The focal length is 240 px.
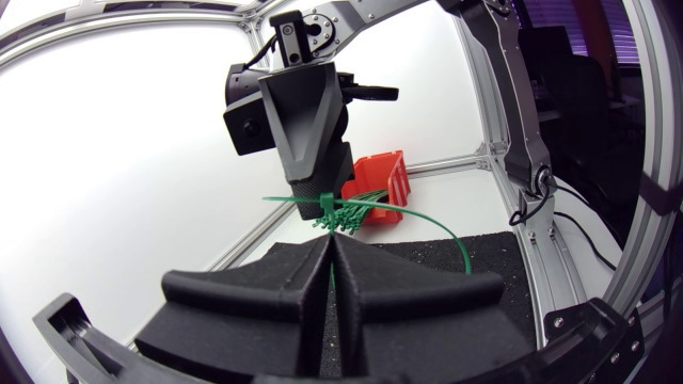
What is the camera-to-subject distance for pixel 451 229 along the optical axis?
0.463m

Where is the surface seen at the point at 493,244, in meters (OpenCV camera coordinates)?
(0.293, 0.128, 0.353)

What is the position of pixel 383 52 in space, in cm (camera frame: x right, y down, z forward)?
(16.5, -38.4, 68.7)

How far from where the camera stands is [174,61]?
1.782ft

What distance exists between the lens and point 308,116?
13.3 centimetres

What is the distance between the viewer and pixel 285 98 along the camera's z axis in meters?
0.141

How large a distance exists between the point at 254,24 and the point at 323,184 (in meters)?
0.910

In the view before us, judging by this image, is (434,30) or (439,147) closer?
(434,30)

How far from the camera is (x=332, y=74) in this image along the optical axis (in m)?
0.138

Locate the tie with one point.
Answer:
(431, 220)

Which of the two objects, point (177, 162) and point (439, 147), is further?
point (439, 147)

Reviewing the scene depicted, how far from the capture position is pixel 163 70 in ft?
1.687

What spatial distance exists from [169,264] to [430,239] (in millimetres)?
618

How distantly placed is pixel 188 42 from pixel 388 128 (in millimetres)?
723

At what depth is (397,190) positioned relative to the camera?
1.936 feet

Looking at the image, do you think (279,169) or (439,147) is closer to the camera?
(439,147)

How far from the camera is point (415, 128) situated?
2.447 feet

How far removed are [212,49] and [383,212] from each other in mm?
739
